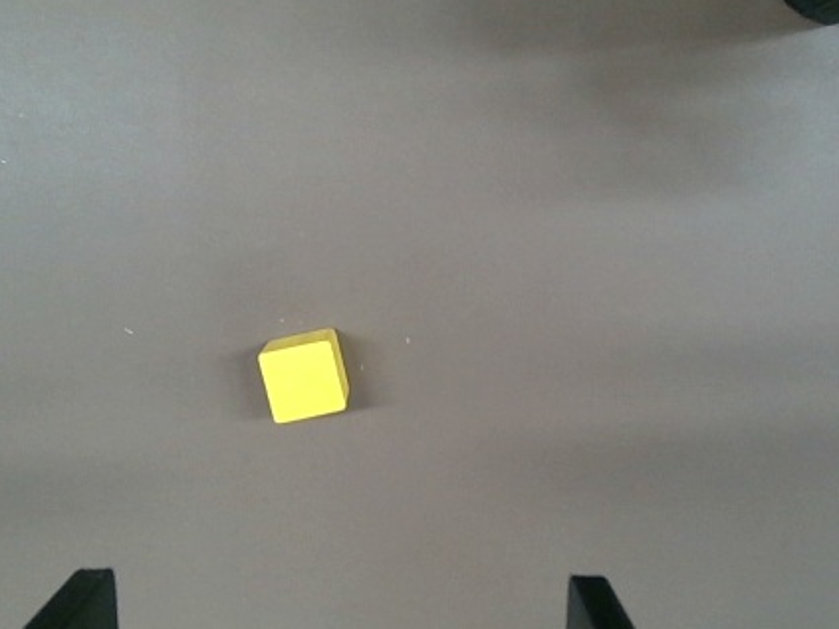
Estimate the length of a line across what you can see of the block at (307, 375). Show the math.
True span ~ 5.5 cm
Edge pixels: (264, 384), (345, 368)
Apparent span = sqrt((345 - 264)**2 + (384 - 368)**2) = 83 px
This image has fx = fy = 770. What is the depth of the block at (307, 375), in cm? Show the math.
Distance = focal length * true span / apparent span = 770 * 5.5 / 83 = 51.0 cm
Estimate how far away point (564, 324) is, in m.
0.554
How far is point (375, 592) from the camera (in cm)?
58.6
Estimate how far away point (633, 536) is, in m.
0.581
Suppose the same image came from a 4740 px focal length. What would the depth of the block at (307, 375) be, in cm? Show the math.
Distance = focal length * true span / apparent span = 4740 * 5.5 / 83 = 314.1 cm
